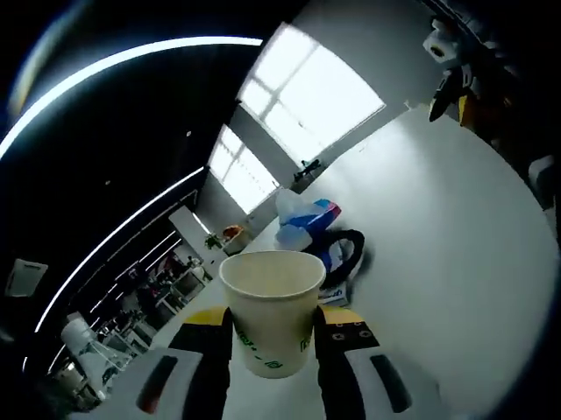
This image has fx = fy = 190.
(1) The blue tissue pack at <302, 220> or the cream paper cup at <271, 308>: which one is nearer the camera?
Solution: That's the cream paper cup.
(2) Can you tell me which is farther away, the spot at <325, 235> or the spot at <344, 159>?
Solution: The more distant is the spot at <344, 159>.
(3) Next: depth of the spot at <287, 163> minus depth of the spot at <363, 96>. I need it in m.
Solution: About 1.317 m further away.
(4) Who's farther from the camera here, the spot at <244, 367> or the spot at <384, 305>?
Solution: That would be the spot at <244, 367>.
